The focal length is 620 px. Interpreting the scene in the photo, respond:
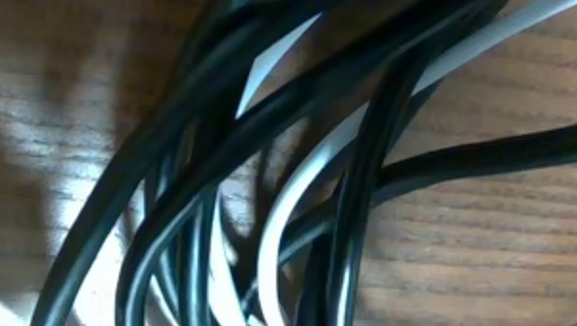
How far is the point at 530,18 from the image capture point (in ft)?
0.317

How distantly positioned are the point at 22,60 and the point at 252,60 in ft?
0.109

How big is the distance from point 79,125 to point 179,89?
0.063 ft

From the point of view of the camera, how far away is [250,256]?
110 millimetres

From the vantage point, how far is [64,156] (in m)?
0.095

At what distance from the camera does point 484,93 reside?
0.363 ft

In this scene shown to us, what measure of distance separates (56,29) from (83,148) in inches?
0.72

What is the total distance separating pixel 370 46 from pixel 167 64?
30 millimetres

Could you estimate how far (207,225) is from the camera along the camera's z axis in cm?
9.6

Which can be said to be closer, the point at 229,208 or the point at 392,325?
the point at 229,208

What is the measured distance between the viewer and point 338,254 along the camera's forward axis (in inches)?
3.85

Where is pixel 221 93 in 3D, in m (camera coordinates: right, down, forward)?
(-0.010, -0.010, 0.088)

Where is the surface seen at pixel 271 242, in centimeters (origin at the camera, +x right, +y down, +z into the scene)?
(-0.3, 1.3, 10.3)

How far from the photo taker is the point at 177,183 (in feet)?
0.299

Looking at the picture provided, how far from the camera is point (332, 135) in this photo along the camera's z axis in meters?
0.101

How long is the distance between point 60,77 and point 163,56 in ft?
0.051

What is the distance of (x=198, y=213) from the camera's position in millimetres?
94

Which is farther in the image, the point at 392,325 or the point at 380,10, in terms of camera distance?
the point at 392,325

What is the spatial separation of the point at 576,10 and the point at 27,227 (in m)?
0.096

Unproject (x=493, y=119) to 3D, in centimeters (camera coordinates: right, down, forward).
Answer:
(3.5, -0.7, 11.3)
